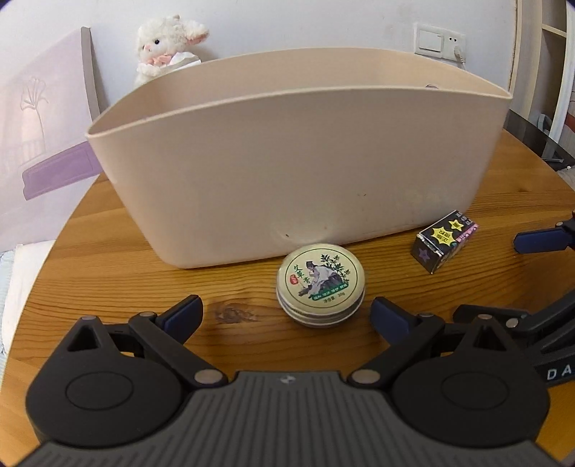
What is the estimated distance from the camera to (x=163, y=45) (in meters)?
0.375

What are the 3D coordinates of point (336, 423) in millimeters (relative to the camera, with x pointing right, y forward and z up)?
(10, 44, -39)

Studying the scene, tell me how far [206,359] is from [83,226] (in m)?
0.239

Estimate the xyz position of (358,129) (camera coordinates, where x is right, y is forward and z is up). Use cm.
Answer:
(3.3, 11.6, 4.9)

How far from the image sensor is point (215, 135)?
108 millimetres

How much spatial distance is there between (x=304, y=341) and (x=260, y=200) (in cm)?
8.5

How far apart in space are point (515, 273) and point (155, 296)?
0.939ft

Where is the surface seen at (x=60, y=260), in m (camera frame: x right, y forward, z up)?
(-0.249, 0.214, -0.028)

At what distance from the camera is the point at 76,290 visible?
0.607ft

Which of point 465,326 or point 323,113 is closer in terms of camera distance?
point 465,326

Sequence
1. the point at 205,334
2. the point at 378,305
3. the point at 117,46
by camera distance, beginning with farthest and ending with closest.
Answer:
1. the point at 117,46
2. the point at 205,334
3. the point at 378,305

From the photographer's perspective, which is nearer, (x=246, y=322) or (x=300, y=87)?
(x=246, y=322)

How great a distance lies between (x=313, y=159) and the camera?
0.126 meters

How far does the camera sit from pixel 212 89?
260 millimetres

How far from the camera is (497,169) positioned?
26.6cm

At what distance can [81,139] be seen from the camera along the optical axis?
1.568 ft

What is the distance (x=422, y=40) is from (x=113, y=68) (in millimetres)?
775

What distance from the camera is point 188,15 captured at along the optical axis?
16.22 inches

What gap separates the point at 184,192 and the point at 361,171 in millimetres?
93

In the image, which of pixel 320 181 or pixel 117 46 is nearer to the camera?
pixel 320 181

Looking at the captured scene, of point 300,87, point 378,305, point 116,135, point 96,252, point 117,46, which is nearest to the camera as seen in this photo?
point 116,135

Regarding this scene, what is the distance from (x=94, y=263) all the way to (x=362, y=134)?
0.250 metres

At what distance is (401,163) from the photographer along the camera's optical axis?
0.449ft
